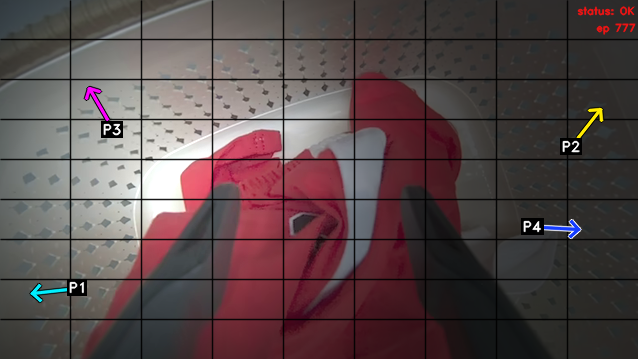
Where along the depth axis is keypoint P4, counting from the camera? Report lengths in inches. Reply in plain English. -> Keypoint P4 sits about 7.6 in away.
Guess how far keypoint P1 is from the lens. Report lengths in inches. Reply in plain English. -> About 7.4 in from the camera.
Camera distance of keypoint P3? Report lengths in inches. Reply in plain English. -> Somewhere near 6.0 in.
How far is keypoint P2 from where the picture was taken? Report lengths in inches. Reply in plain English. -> Roughly 6.1 in from the viewpoint.
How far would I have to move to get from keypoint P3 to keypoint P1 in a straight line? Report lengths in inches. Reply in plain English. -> 3.9 in or so.
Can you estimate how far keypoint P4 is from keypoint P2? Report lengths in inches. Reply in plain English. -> ~2.6 in
